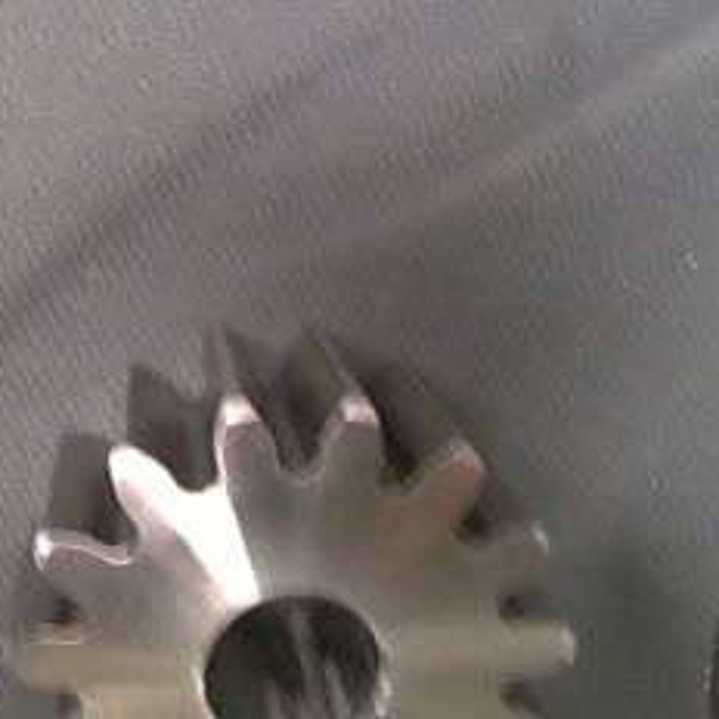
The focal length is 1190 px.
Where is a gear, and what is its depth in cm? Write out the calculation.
Pixel: (283, 643)
Opposite edges: (43, 580), (543, 675)
Size in pixels = sqrt((543 - 43)^2 + (675 - 580)^2) = 509 px
Actual size: about 4.4 cm
Distance from the camera = focal length * actual size / size in pixels = 1190 * 4.4 / 509 = 10.3 cm
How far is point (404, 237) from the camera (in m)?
0.122
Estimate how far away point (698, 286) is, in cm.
12.5
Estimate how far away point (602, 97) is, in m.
0.120
